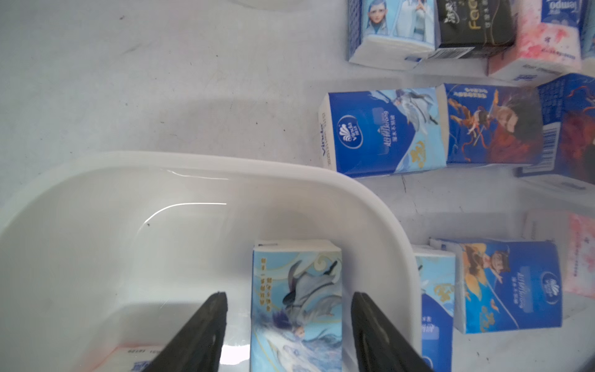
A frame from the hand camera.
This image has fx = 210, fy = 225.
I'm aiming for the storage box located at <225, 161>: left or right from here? Left for the storage box located at <225, 161>.
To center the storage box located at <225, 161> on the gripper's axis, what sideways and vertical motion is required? You'd move 2.6 centimeters to the left and 5.9 centimeters up.
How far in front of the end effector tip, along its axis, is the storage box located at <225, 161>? About 1.4 centimeters, forward only.
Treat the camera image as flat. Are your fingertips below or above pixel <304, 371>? The fingertips appear above pixel <304, 371> in the camera image.
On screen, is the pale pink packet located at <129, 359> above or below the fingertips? The pale pink packet located at <129, 359> appears below the fingertips in the camera image.
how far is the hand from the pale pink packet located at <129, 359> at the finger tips 10.8 centimeters away.
